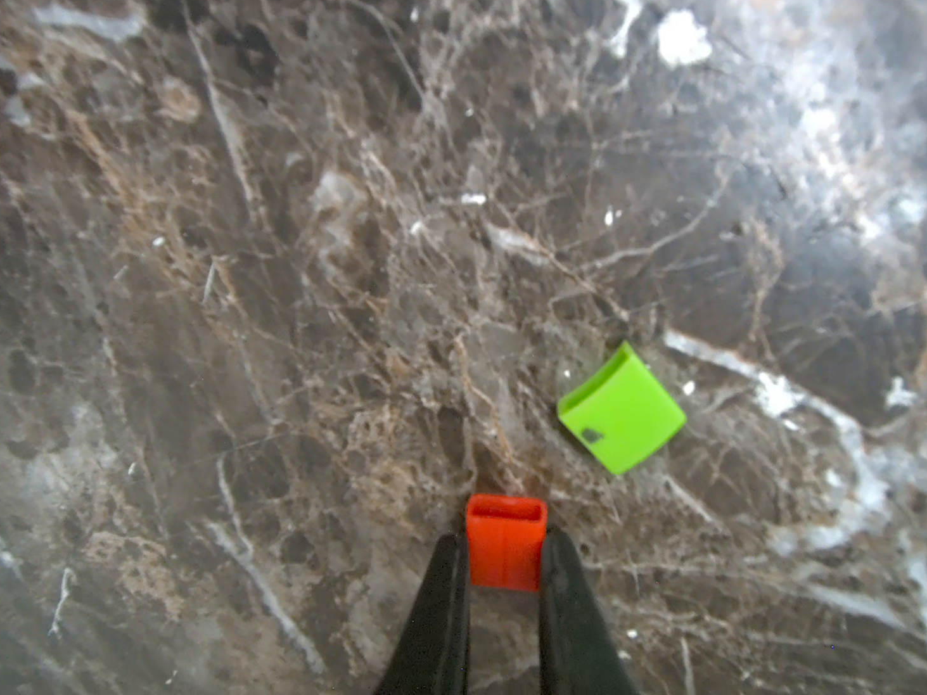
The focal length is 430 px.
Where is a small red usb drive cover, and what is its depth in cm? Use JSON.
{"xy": [507, 549], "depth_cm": 9.1}
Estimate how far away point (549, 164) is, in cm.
8.0
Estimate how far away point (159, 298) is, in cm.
9.5
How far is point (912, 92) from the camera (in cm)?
7.1
